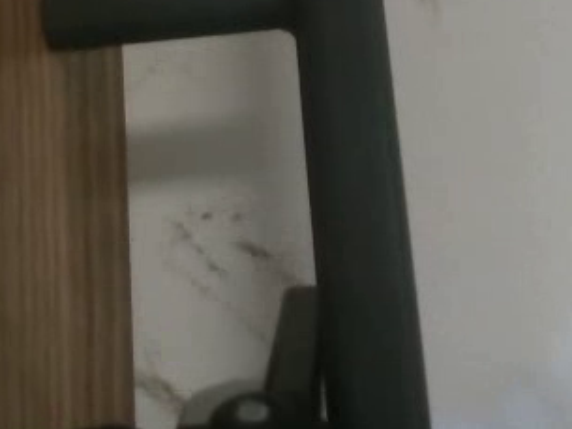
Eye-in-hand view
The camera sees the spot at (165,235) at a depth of 0.248 m.
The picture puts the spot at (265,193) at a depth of 0.247 m.
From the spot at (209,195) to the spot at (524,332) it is 0.073 m.
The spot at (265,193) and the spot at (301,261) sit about 0.017 m from each other.
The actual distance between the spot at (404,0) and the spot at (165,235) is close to 0.075 m.
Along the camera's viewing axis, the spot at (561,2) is 0.248 m out.
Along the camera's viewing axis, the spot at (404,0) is 0.253 m out.
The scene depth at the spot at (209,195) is 0.249 m.
